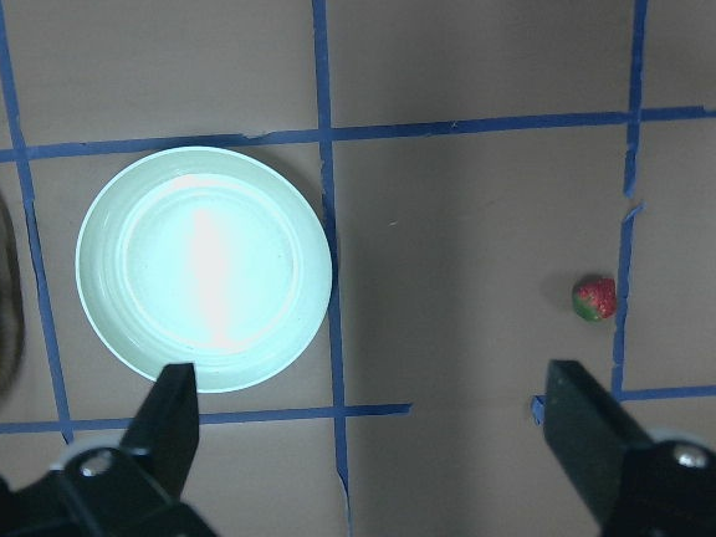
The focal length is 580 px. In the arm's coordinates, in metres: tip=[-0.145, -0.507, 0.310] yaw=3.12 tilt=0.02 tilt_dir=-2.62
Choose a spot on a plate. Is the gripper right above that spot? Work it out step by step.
Plate: pixel (203, 264)
Spot straight below the gripper: (343, 210)
Error right in the picture ≈ -0.113 m
Error up in the picture ≈ -0.040 m
Picture right, in the arm's axes = (cos(yaw), sin(yaw)) = (cos(3.12), sin(3.12)) = (-1.000, 0.022)
Picture up, in the arm's axes = (-sin(yaw), cos(yaw)) = (-0.022, -1.000)
Move = error right · picture right + error up · picture up = -0.113 · (-1.000, 0.022) + (-0.040) · (-0.022, -1.000) = (0.114, 0.038) m
Goal = tip + move = (-0.145, -0.507) + (0.114, 0.038) = (-0.031, -0.469) m
Distance to move = √(0.114² + 0.038²) = 0.120 m
Lined up (within 0.02 m)? 0.120 ≥ 0.02, so no
